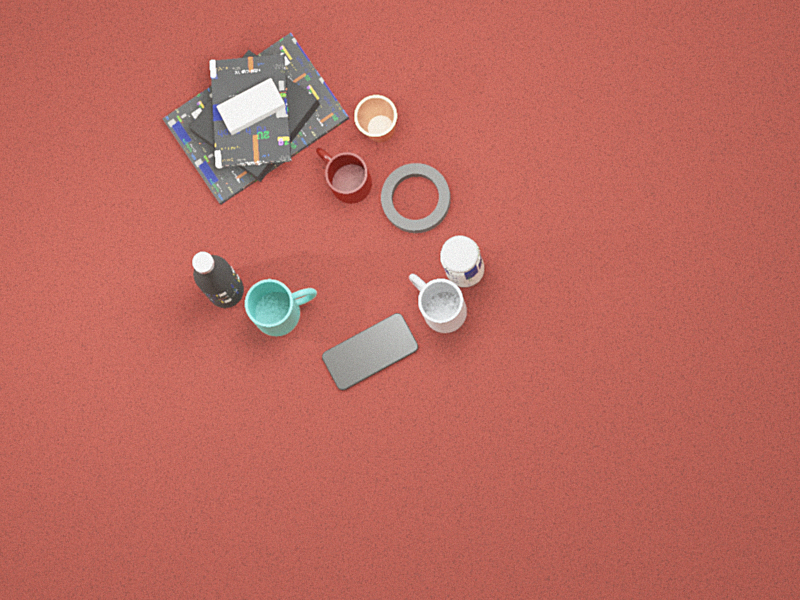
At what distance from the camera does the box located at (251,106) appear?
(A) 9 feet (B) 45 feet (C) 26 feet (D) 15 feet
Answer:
(D) 15 feet
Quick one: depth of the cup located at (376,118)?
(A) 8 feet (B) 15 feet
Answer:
(B) 15 feet
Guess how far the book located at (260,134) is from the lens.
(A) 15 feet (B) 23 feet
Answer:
(A) 15 feet
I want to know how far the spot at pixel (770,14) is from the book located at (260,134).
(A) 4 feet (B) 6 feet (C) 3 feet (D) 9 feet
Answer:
(C) 3 feet
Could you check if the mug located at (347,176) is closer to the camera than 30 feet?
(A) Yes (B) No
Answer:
(A) Yes
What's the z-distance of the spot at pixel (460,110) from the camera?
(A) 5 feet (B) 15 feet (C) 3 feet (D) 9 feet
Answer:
(B) 15 feet
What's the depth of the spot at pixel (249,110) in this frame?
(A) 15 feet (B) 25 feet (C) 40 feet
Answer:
(A) 15 feet
